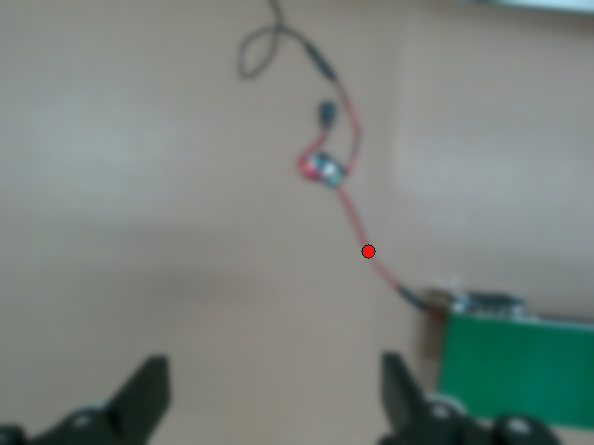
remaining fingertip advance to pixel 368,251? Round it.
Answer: 16 inches
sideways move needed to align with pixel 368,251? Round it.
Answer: 5 inches right
